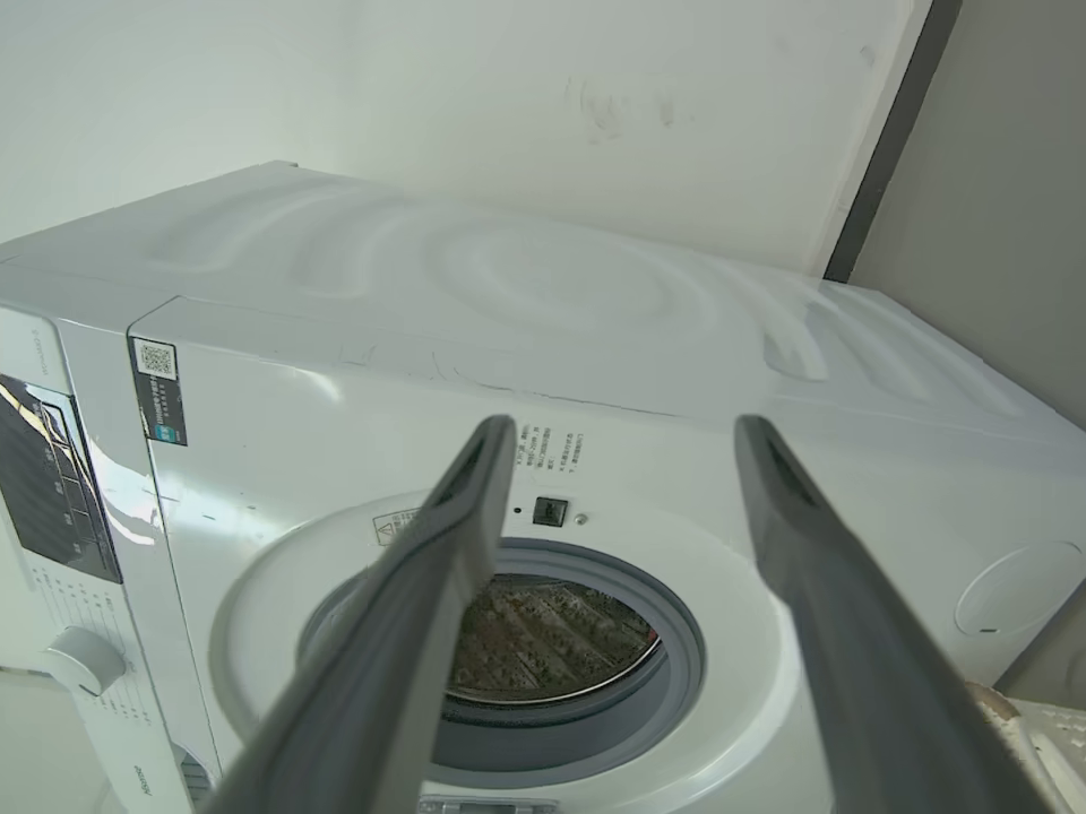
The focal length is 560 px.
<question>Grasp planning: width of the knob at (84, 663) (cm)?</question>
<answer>5.6</answer>
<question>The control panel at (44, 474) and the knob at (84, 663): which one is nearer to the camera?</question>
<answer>control panel</answer>
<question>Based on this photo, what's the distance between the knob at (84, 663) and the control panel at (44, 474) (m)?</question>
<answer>0.171</answer>
